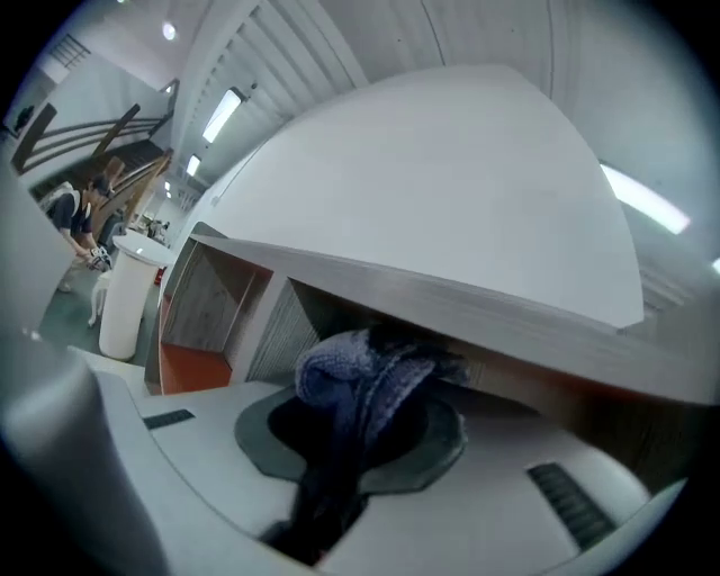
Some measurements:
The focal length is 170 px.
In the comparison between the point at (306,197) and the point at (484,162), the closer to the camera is the point at (484,162).
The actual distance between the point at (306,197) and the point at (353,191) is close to 13.8 cm.
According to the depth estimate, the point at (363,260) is 22.8 cm from the camera.
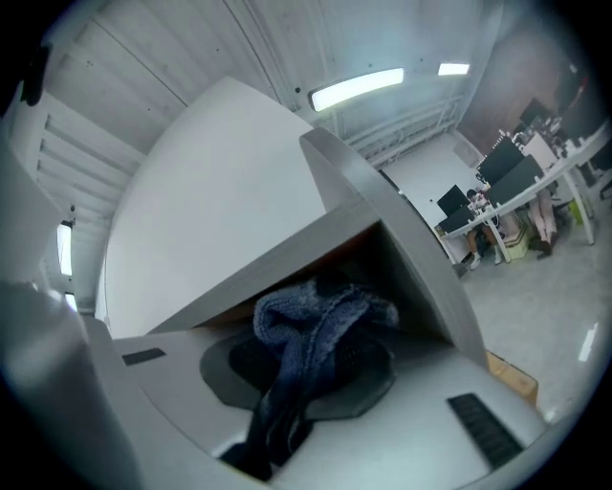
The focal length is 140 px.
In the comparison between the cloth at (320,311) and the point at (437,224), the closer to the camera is the cloth at (320,311).
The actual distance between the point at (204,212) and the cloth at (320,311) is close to 31.9 cm.
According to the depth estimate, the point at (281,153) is 24.8 cm from the camera.
